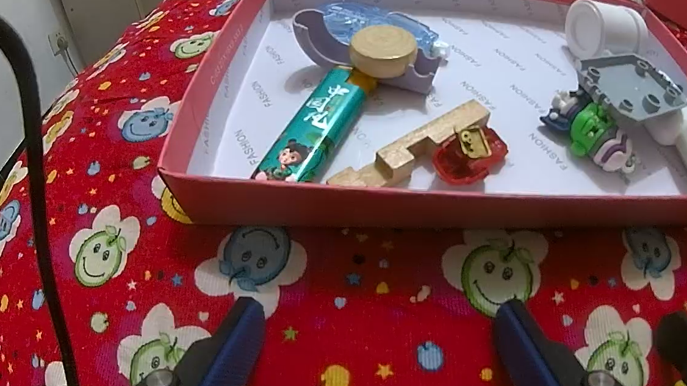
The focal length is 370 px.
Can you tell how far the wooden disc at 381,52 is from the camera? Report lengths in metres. It's roughly 0.156 m from the lens.
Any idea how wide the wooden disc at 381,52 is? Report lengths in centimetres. Roughly 3.0 cm.
